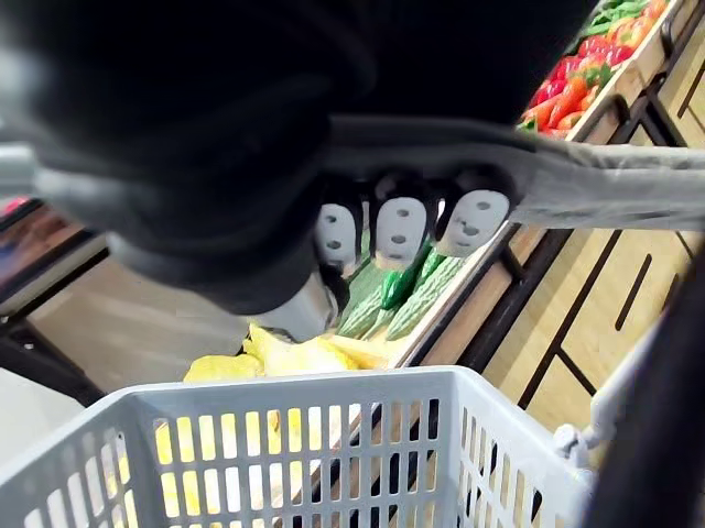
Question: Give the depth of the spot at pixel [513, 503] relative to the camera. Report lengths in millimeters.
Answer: Estimated at 200 mm.

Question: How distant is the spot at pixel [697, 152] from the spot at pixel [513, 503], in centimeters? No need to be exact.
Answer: roughly 21 cm

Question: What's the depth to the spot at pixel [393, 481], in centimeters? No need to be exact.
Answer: That's 29 cm.

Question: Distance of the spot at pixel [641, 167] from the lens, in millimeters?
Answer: About 80 mm.

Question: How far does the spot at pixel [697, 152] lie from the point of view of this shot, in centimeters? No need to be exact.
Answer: Maybe 8 cm.

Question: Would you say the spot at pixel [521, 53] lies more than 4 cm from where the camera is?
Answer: Yes.

